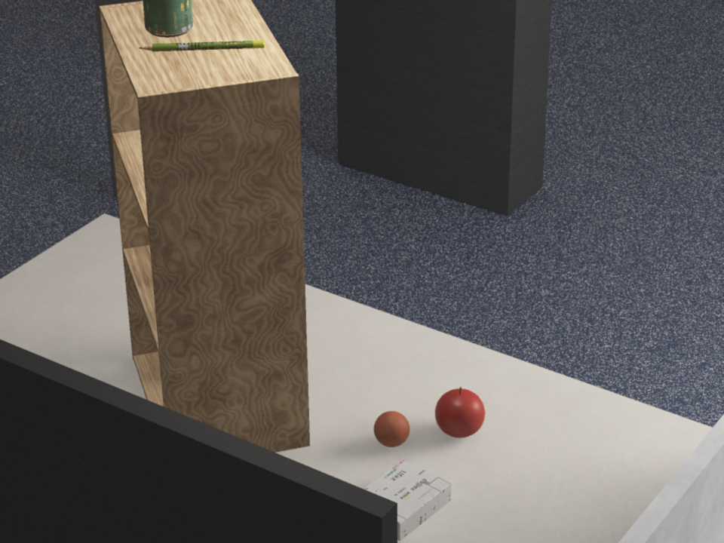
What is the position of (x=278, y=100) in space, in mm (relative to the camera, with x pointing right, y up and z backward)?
(-87, 179, -1823)

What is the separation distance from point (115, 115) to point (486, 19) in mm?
1922

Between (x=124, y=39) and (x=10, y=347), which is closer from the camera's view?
(x=10, y=347)

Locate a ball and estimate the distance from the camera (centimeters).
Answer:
[391,428], 203.8 centimeters

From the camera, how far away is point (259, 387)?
200.3 cm

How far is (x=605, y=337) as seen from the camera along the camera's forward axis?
3.630 meters

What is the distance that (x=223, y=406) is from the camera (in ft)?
6.567

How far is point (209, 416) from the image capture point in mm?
2003

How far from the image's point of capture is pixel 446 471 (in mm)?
2023

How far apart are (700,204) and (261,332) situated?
7.677 ft

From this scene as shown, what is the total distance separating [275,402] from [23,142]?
2547 mm

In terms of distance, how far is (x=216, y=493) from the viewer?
1317 millimetres

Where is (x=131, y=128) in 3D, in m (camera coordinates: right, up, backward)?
(-0.272, 0.169, -2.060)

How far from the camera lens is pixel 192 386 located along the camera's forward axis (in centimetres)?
197.6

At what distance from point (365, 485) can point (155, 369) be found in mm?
348

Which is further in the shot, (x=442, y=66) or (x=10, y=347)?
(x=442, y=66)

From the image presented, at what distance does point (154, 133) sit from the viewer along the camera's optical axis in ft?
5.910

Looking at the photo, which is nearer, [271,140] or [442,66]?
[271,140]

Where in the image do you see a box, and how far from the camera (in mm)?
(412, 494), 1947 mm
